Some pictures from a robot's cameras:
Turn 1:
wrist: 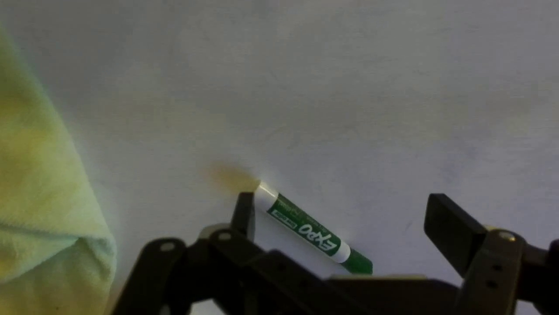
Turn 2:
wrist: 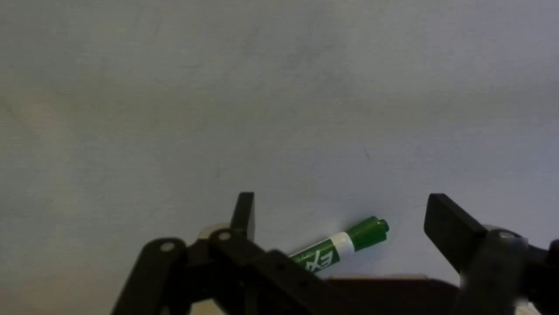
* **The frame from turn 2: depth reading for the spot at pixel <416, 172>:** 9 inches.
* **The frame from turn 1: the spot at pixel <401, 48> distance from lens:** 9 inches.
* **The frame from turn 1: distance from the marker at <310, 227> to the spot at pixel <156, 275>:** 6 inches.
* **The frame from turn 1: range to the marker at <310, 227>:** 10 inches.
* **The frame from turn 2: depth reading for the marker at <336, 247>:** 8 inches.
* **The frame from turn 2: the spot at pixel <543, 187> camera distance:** 10 inches.
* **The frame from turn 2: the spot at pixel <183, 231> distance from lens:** 8 inches.
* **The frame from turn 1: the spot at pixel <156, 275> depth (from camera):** 4 inches.
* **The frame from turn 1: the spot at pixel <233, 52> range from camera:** 9 inches.
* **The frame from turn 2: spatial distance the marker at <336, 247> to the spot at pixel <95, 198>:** 6 inches.
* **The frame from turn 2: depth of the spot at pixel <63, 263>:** 8 inches.
